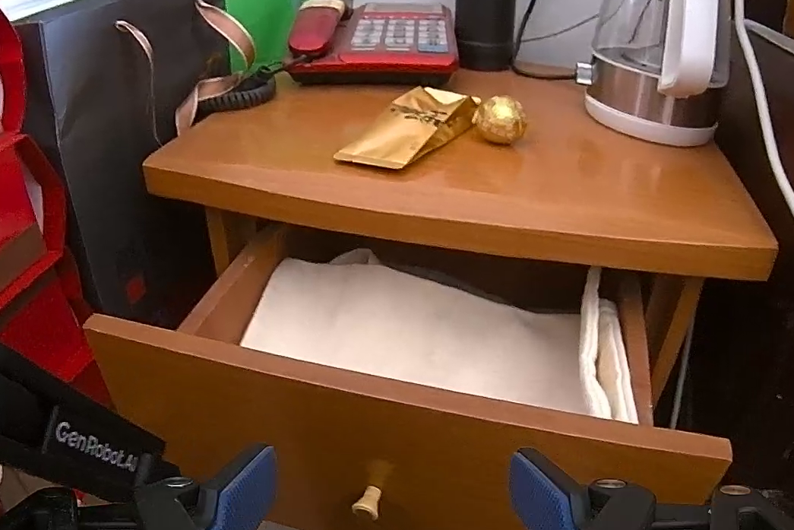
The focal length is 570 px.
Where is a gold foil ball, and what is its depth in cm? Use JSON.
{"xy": [501, 122], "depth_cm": 40.1}
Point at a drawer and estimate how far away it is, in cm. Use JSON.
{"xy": [437, 452], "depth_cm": 28.4}
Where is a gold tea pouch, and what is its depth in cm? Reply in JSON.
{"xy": [425, 119], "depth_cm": 40.4}
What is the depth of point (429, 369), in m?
0.44
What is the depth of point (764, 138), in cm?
32.1
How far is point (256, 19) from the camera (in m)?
0.65
